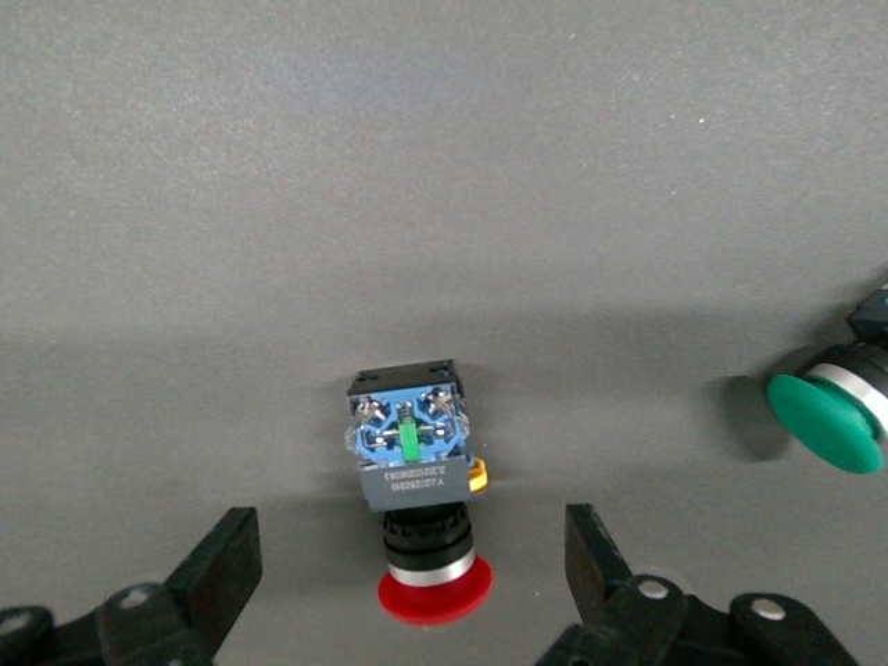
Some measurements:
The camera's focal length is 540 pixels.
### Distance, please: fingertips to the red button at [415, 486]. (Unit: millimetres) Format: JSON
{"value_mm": 17}

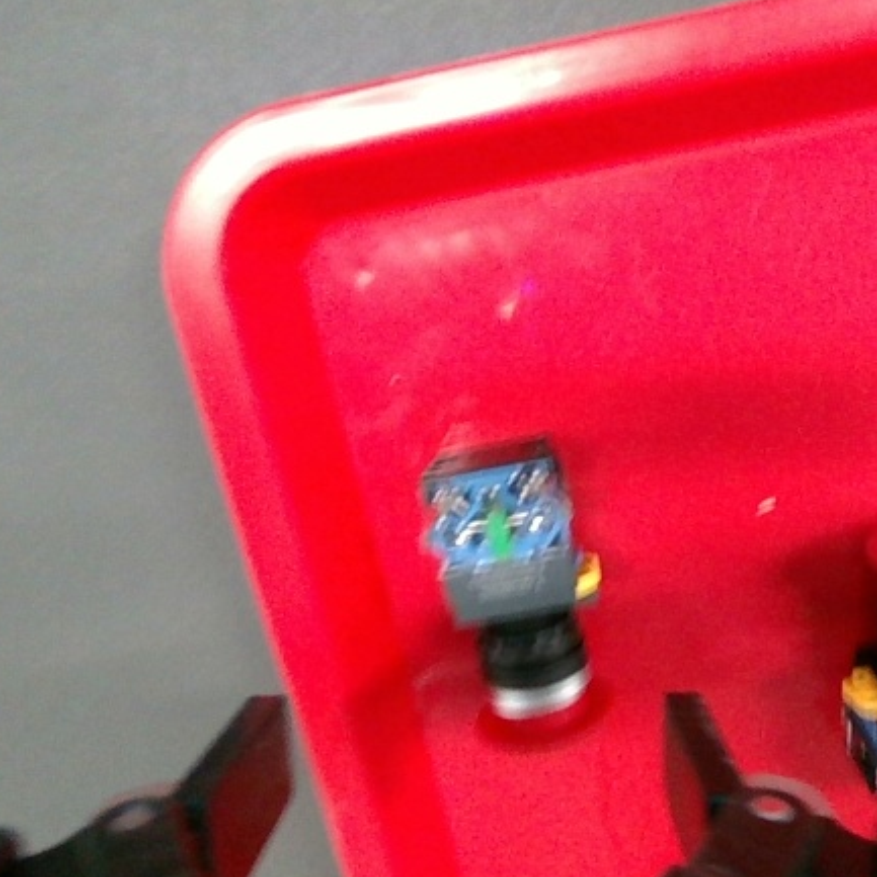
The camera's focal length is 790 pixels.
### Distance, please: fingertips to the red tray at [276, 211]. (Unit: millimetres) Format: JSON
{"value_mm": 133}

